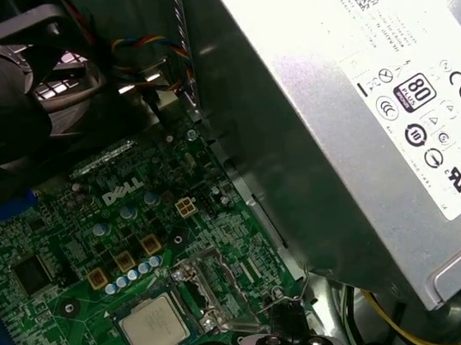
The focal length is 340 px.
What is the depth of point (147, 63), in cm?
19.4
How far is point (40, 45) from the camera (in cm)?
9.9
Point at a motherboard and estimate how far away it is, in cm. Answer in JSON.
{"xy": [139, 260], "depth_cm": 21.4}
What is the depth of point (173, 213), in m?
0.223
